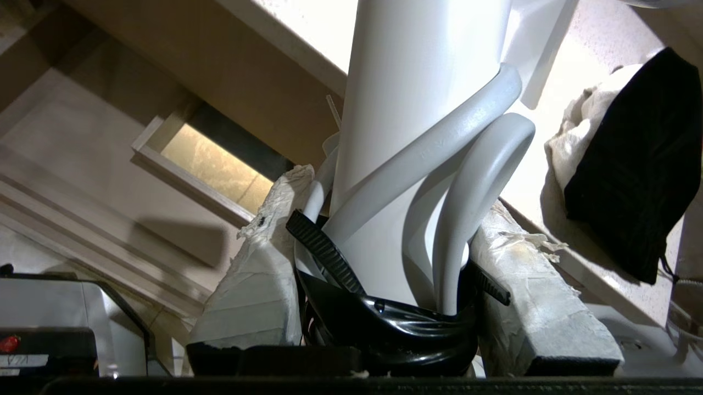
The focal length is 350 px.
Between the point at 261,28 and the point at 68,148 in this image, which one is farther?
the point at 68,148

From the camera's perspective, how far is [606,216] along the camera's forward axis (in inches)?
15.33

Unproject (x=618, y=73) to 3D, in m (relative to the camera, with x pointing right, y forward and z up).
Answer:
(0.342, 0.445, 0.163)

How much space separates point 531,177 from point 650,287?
23.5cm

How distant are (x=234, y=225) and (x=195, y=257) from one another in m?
0.107

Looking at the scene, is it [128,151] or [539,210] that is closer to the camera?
[539,210]

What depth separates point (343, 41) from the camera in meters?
0.345

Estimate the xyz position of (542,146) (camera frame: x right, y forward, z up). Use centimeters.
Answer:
(23.3, 42.8, 6.7)

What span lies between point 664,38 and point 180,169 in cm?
93.0

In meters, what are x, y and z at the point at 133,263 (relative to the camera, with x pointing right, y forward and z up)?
(-0.464, 0.737, -0.133)

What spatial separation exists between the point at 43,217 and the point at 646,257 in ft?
3.295

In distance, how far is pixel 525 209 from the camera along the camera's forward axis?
0.400 m

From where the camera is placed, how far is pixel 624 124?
0.379m

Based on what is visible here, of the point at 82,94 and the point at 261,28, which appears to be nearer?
the point at 261,28

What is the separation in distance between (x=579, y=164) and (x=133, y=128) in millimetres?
823

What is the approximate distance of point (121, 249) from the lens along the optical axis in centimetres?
73.6

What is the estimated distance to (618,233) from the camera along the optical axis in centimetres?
39.7

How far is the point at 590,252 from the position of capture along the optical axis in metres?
0.426

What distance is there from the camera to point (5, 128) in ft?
2.228

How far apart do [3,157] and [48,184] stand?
88 mm

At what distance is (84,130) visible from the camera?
0.722 m
